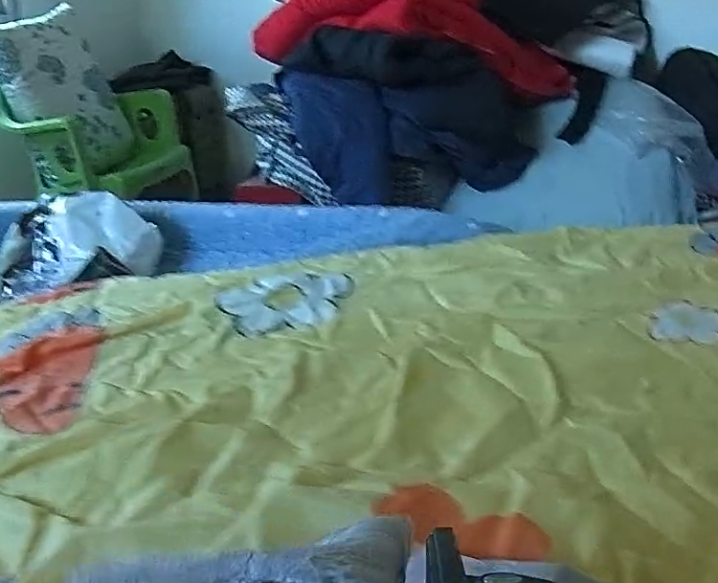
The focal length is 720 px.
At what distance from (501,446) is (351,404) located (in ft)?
0.297

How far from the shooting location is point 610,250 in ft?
1.859

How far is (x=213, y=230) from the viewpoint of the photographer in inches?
29.28

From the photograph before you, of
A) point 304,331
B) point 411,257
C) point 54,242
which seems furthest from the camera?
point 54,242

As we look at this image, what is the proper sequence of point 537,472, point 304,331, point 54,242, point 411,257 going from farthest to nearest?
point 54,242 > point 411,257 > point 304,331 > point 537,472

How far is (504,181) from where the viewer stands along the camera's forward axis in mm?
1475

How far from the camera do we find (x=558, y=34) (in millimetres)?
1456

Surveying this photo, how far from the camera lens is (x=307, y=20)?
1.527m

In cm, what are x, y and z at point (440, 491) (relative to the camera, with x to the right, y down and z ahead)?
(3.6, 8.8, 30.7)

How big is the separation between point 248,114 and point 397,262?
99.2 centimetres

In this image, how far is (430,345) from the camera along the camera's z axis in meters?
0.445

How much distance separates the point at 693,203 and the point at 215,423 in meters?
1.381

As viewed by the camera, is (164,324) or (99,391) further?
(164,324)

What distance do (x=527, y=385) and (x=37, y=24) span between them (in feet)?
6.540

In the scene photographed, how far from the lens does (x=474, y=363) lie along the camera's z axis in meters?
0.422

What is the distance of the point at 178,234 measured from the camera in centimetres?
76.4

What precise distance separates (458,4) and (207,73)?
1.325 m

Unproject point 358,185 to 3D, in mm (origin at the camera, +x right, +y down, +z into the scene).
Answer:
(-2, -204, 1371)

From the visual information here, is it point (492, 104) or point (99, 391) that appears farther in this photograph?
point (492, 104)

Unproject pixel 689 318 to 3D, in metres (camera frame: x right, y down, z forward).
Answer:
(0.222, 0.014, 0.448)

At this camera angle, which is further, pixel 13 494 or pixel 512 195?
pixel 512 195

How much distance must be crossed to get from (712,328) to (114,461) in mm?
374

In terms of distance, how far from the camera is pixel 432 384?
0.400 m
